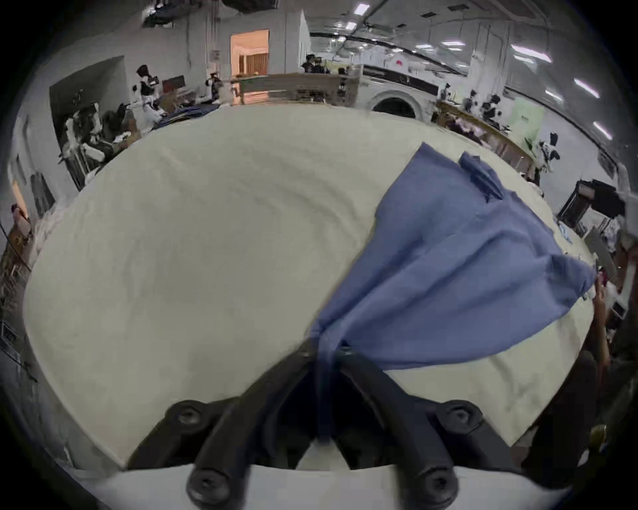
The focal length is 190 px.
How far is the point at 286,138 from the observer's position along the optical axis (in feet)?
1.033

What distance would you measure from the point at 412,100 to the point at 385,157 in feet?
3.976

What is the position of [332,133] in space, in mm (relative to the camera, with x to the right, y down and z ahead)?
(28, -262, 352)

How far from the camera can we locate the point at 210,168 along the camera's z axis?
231mm

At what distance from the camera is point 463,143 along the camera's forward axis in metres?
0.576

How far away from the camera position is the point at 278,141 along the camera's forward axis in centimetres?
30.3

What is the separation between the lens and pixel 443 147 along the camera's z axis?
43.8 centimetres

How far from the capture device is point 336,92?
1117 millimetres

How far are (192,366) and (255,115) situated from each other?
651 millimetres

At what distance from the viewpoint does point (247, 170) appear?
227mm

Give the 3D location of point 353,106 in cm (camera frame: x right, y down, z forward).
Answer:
(23.5, -103.3, 102.9)

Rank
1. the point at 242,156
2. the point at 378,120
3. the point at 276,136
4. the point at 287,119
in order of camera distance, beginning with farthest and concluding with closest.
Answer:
1. the point at 378,120
2. the point at 287,119
3. the point at 276,136
4. the point at 242,156

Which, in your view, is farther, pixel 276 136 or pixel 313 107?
pixel 313 107

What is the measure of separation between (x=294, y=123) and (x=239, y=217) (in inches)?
14.53

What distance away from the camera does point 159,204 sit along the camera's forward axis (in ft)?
0.588

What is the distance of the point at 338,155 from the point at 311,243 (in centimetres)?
19.3

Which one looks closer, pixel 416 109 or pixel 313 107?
pixel 313 107

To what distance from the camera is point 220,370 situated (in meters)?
0.095

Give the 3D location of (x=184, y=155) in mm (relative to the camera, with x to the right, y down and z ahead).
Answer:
(-255, -190, 267)

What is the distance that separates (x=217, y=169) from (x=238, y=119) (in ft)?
1.212

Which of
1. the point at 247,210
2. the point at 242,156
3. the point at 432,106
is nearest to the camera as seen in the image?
the point at 247,210

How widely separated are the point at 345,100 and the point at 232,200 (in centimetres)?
147.1

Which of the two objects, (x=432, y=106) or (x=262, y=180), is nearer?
(x=262, y=180)
